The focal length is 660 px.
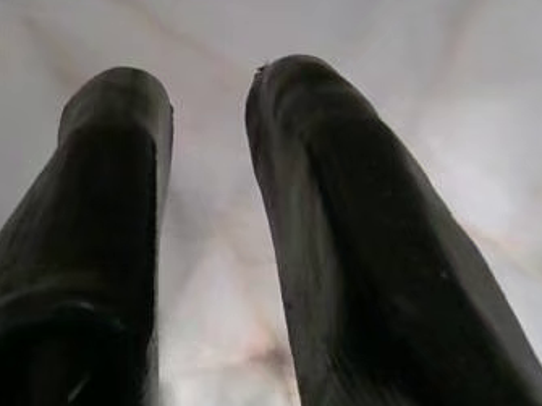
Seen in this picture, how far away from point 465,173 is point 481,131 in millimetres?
46

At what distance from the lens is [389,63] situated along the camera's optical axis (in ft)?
2.20

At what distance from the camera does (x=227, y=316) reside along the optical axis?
0.67 m

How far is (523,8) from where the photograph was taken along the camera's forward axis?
0.68 metres

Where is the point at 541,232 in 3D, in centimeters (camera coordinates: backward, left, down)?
(-70.5, -27.5, 2.8)

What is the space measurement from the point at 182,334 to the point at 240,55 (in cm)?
28.7

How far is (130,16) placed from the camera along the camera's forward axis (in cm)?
63.4

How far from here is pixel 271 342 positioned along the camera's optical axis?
2.214ft

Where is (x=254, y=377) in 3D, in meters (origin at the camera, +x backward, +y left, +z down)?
(-0.676, 0.018, 0.176)

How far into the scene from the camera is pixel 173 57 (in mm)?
641

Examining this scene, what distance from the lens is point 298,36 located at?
65.6 centimetres

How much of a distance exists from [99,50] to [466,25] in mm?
376

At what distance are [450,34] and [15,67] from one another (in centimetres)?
44.5

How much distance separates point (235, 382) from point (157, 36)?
0.36 metres

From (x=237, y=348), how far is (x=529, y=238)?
321mm

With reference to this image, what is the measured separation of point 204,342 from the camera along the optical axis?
0.67m

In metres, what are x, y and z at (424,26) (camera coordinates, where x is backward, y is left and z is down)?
(-0.672, -0.155, -0.181)

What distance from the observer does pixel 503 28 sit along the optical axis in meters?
0.68
